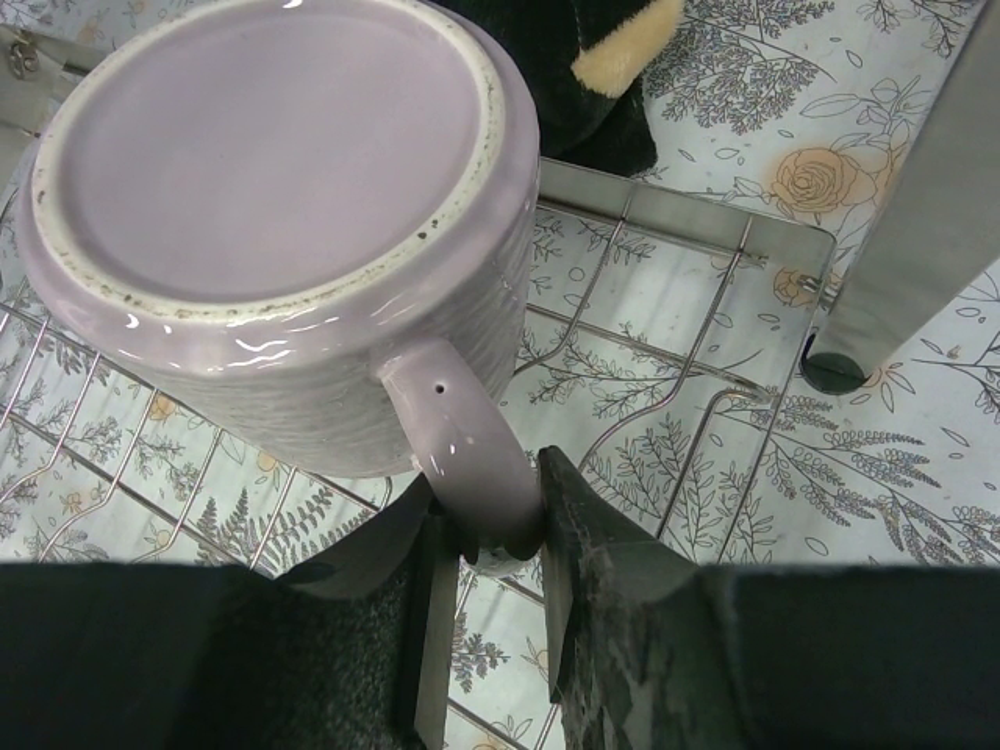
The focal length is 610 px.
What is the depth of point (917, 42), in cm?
22.3
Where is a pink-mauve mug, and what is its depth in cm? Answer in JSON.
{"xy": [275, 207], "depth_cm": 11.3}
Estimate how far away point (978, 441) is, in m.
0.194
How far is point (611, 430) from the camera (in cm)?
23.1
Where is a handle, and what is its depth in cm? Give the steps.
Position in the image: (471, 453)
Opposite edges: (425, 474), (512, 430)
Size in pixels = sqrt((512 - 425)^2 + (474 - 430)^2) = 97 px
True size ≈ 1.7 cm
Distance = focal length * true size / size in pixels = 610 * 1.7 / 97 = 10.7 cm
